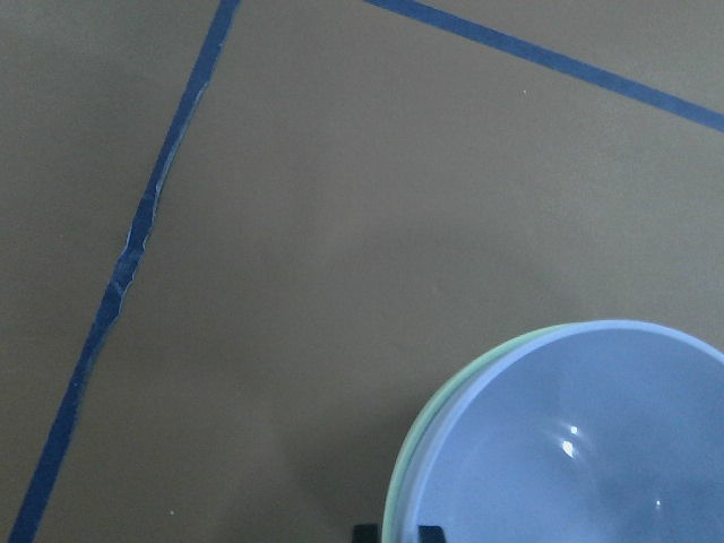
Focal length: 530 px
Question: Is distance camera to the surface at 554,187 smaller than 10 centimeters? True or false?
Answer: false

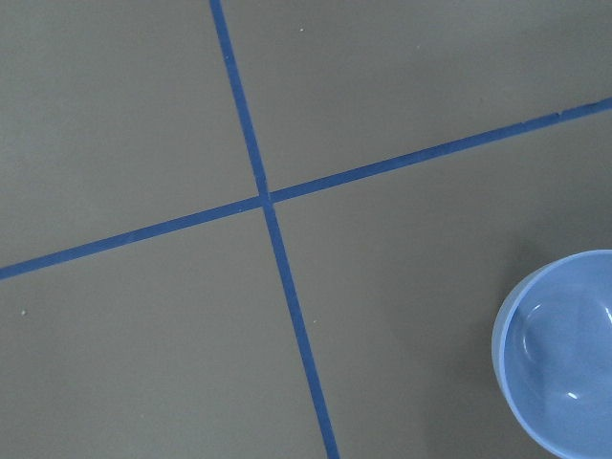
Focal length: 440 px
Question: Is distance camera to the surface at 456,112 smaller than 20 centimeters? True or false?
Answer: false

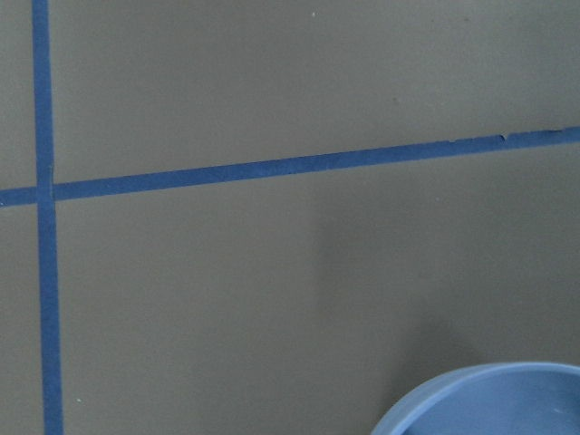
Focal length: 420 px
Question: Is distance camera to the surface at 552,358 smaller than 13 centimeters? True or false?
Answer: false

